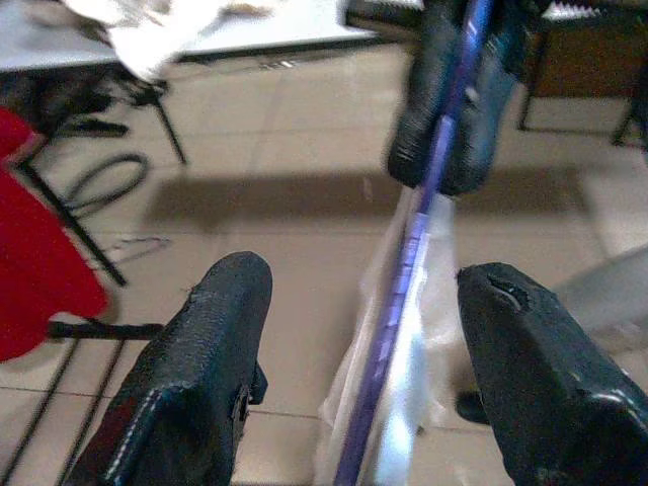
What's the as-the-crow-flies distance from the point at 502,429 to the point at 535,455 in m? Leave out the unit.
0.010
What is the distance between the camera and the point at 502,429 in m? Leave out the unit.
0.075
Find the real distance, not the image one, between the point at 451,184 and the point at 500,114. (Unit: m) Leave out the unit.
0.032
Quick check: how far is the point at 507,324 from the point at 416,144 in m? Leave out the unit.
0.070
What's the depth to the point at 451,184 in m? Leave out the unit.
0.125
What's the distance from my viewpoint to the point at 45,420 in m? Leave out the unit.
0.977
